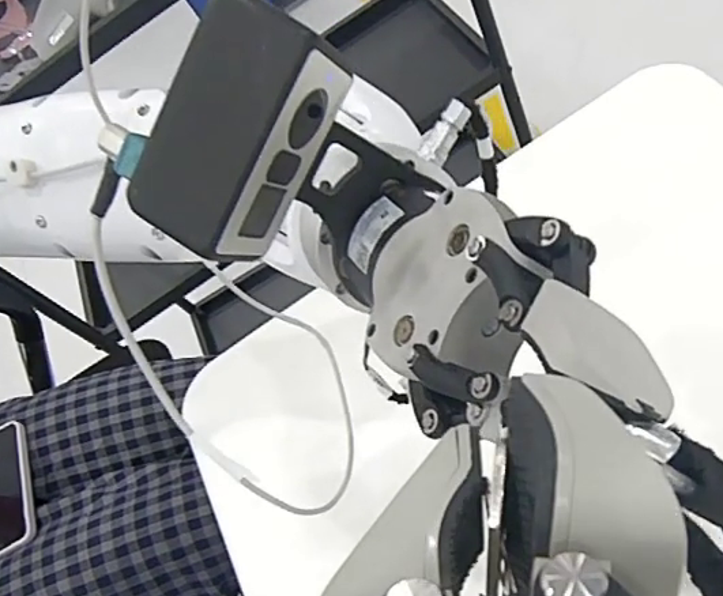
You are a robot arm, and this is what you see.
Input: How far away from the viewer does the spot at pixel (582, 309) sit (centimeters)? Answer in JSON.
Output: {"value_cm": 19.8}
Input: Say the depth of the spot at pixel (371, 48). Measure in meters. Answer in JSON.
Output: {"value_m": 1.282}
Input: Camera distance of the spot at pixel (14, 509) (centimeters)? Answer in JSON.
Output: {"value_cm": 75.3}
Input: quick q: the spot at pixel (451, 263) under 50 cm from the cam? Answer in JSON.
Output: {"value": true}
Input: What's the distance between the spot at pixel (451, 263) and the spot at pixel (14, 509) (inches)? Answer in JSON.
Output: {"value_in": 27.5}
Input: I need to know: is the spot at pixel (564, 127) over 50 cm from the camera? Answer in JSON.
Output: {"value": true}
